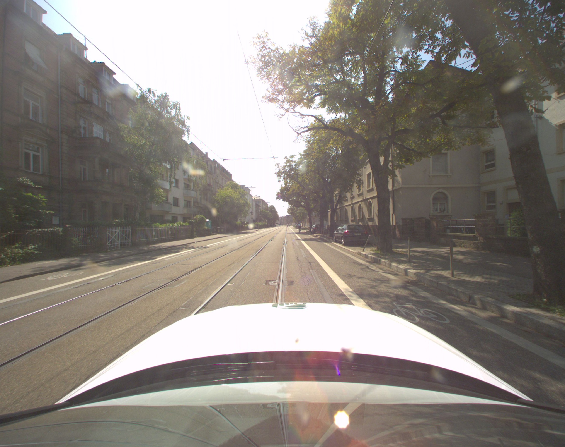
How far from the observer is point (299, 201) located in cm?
4330

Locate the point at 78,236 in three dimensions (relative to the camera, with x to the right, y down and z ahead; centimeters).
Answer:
(-1260, 86, 1280)

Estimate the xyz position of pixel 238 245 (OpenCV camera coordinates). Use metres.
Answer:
(-3.62, 1.75, 15.84)

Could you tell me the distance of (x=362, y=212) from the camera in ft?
80.3

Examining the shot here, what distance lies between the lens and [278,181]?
27.9 meters

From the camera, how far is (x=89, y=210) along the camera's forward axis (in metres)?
18.4

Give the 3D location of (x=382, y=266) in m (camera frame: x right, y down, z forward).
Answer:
(3.49, 1.59, 7.66)

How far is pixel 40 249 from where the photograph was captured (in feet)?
31.7

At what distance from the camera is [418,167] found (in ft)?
52.9

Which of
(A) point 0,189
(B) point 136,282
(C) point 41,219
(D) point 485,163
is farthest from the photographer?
(D) point 485,163

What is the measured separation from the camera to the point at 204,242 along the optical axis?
20.2m

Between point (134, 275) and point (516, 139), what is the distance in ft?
33.2

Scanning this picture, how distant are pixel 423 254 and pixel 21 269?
15.7m

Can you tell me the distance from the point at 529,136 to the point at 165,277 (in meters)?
9.18

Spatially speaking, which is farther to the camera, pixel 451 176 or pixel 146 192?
pixel 146 192

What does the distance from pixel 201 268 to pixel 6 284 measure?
534cm

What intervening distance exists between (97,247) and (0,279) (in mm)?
6579

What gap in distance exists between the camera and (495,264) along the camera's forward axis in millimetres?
6584

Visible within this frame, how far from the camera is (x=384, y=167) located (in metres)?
9.35

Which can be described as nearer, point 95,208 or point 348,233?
point 348,233

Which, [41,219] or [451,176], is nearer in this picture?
[41,219]

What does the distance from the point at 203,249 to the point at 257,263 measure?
7.34 meters

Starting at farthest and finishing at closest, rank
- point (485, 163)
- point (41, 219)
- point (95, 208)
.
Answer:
point (95, 208)
point (485, 163)
point (41, 219)
